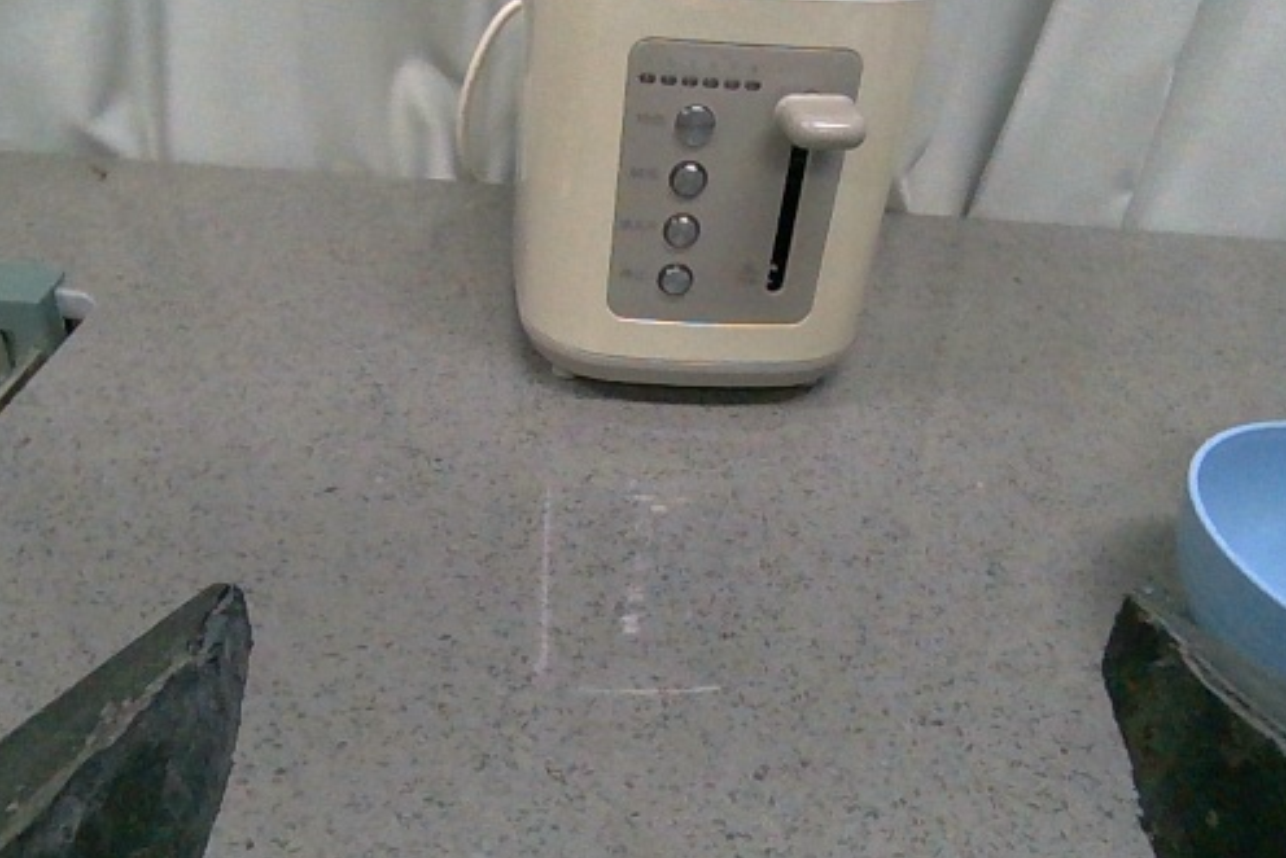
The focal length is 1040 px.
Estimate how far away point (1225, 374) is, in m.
0.528
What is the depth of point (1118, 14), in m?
0.606
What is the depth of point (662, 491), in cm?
41.4
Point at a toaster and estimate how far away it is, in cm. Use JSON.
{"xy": [724, 29], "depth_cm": 37.5}
